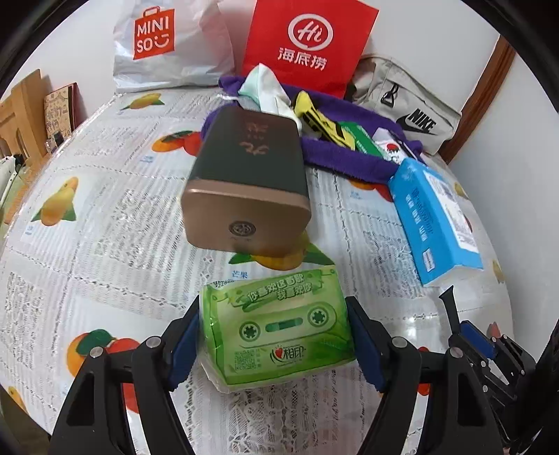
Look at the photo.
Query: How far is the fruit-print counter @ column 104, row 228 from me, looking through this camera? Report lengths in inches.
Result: Maybe 5.6 inches.
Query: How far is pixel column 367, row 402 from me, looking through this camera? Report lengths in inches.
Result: Maybe 4.8 inches.
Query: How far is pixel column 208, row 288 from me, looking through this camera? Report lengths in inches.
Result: Maybe 3.9 inches.
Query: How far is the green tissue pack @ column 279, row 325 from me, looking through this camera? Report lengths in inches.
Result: Maybe 3.6 inches.
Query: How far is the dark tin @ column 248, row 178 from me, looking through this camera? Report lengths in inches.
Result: Maybe 4.8 inches.
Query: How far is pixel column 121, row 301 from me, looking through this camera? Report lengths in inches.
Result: Maybe 4.7 inches.
